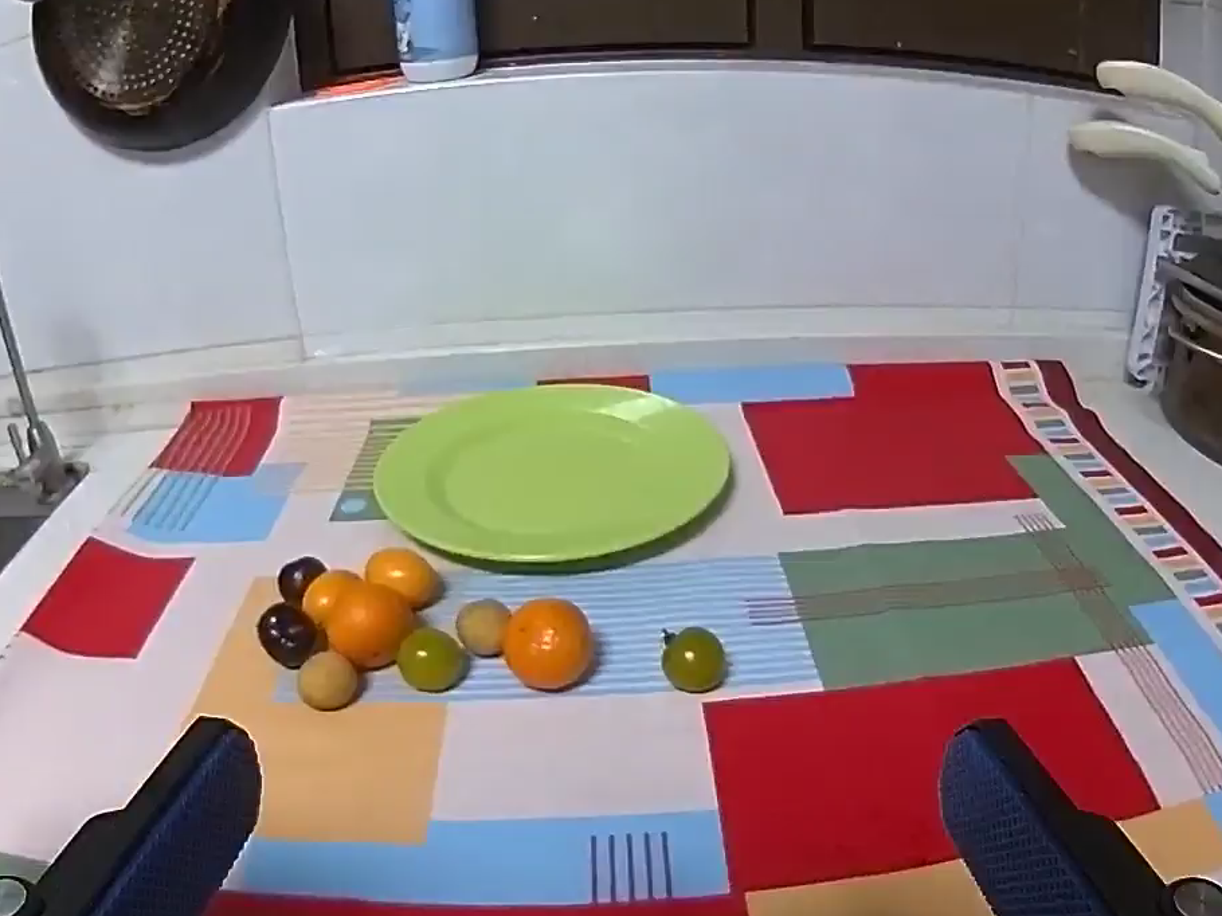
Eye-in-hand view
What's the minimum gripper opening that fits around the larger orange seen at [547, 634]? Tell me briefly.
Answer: Around 40 mm, I'd say.
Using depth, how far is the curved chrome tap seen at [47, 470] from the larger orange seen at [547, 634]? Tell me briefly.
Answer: Somewhere around 480 mm.
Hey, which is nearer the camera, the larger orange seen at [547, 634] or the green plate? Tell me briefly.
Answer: Going with the larger orange.
